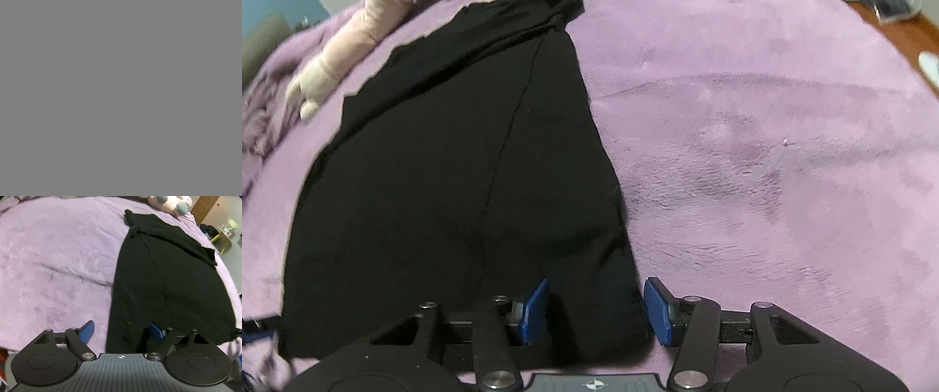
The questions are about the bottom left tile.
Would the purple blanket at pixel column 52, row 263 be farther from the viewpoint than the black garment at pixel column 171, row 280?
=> no
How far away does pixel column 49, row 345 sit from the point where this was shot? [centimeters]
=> 6.3
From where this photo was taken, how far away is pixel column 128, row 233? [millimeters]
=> 272
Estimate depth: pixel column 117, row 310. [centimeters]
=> 16.7
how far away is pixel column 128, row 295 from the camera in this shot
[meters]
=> 0.181
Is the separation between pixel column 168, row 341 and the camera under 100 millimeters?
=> yes
